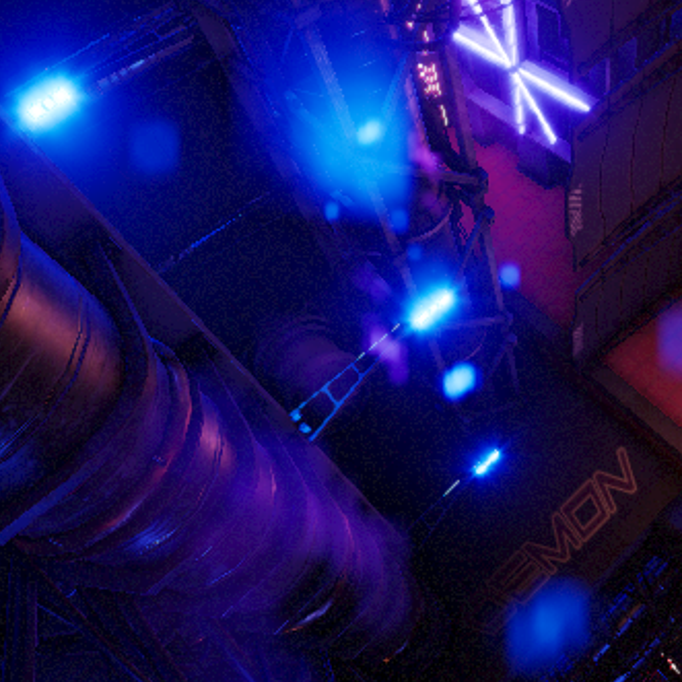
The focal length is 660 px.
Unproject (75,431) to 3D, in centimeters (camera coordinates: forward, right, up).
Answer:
(482, -176, -56)

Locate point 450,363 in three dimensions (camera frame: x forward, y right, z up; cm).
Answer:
(1582, 267, -45)

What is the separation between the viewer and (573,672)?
64.1 ft

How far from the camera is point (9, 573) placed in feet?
19.1

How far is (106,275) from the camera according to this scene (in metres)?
5.59

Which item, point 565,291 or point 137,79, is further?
point 565,291

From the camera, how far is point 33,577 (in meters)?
5.78

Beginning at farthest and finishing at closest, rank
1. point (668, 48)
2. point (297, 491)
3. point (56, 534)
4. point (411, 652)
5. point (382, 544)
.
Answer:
1. point (411, 652)
2. point (382, 544)
3. point (668, 48)
4. point (297, 491)
5. point (56, 534)

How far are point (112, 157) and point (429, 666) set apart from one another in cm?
1383

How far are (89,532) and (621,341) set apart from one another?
14.8 m

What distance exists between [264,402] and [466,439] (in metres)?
11.5

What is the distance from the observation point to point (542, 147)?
17.9 meters

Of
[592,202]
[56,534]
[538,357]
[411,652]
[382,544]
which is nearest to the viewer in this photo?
[56,534]

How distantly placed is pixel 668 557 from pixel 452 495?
6773mm

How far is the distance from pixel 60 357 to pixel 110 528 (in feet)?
5.41

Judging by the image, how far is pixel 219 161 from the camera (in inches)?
561

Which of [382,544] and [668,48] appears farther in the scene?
[382,544]

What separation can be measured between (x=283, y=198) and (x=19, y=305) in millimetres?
12070

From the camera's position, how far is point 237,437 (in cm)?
681

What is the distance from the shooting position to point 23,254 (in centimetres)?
436

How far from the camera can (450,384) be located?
16208 millimetres

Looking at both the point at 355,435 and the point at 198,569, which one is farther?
the point at 355,435

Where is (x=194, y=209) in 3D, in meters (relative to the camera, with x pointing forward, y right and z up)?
(14.82, -3.20, 3.03)
